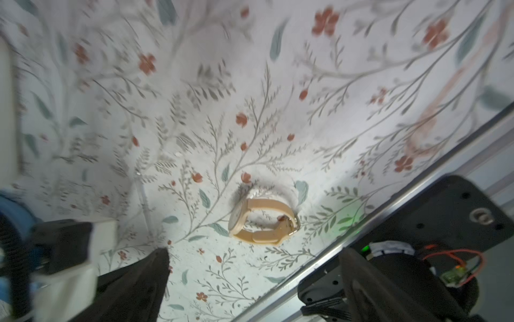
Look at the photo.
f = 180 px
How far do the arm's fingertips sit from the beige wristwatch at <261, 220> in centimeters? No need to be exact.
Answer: Looks like 11cm.
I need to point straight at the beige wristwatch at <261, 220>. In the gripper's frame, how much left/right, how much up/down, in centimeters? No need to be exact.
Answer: You'd move 1cm to the right and 6cm down.
